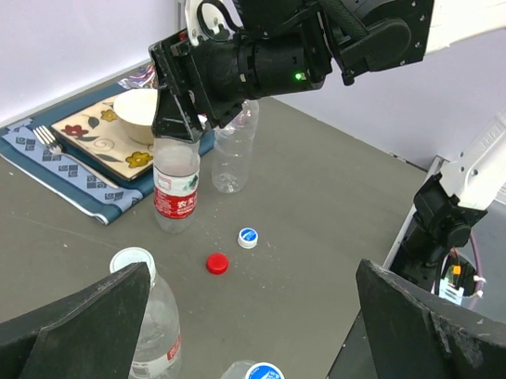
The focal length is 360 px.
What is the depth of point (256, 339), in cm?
47.9
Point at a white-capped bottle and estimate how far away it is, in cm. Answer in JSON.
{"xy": [176, 160], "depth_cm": 46.3}
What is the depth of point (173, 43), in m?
0.339
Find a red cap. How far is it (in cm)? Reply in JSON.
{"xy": [218, 264], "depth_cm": 53.4}
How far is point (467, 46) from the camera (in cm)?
65.8
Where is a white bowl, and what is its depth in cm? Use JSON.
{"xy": [136, 106], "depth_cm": 65.7}
